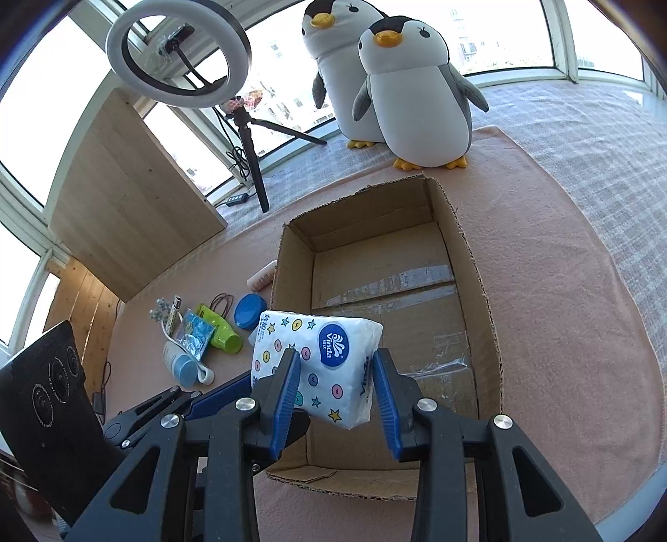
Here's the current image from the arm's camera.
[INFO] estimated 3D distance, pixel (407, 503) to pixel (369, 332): 16.8 centimeters
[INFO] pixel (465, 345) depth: 19.5 centimeters
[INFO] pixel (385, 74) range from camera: 20.7 centimeters
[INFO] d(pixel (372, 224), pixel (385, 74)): 18.1 centimeters
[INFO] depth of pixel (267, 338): 14.0 centimeters
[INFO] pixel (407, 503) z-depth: 15.3 centimeters
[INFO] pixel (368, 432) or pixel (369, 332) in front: Pixel (369, 332)
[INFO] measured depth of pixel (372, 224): 27.9 centimeters
